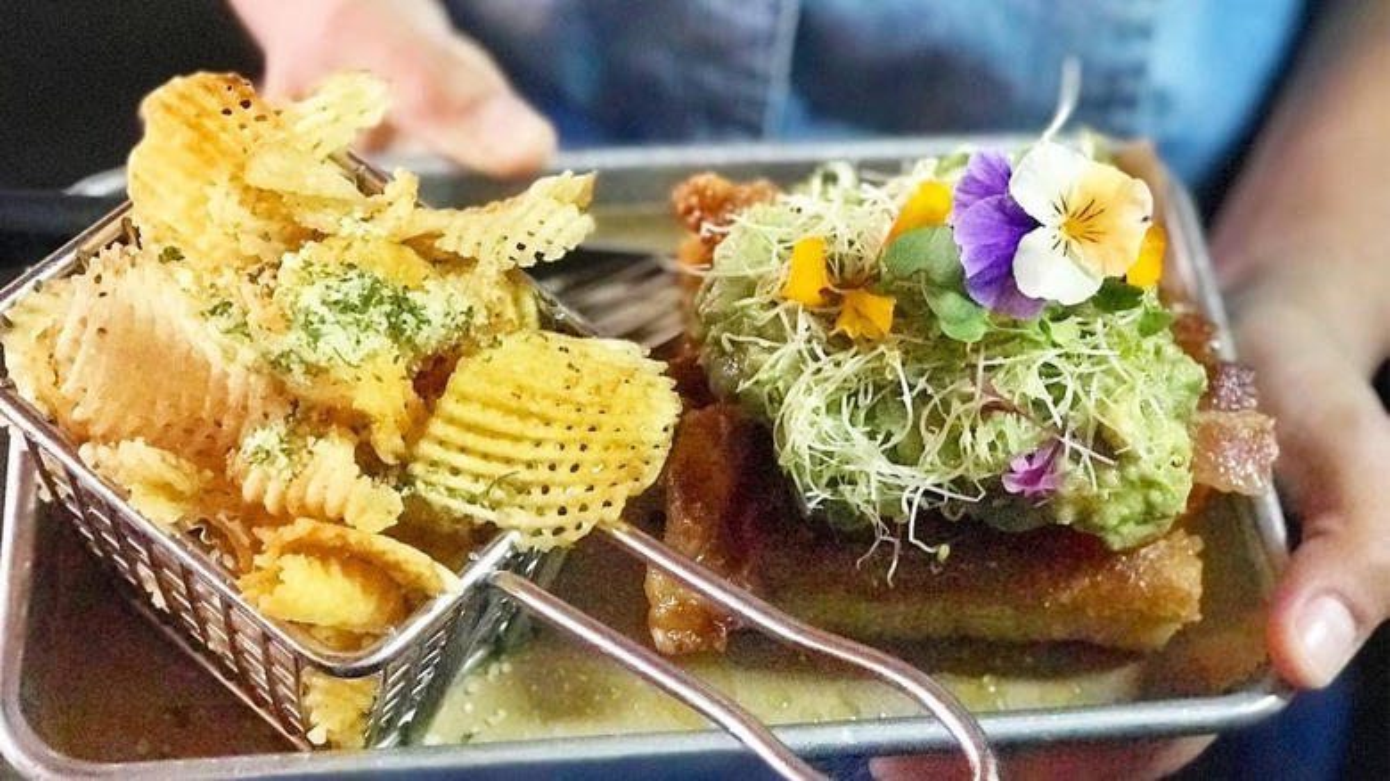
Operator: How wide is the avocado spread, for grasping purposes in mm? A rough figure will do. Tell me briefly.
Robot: 82 mm
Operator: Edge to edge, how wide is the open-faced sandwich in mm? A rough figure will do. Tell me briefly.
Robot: Somewhere near 107 mm.
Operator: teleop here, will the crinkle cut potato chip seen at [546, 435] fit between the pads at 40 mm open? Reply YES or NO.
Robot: NO
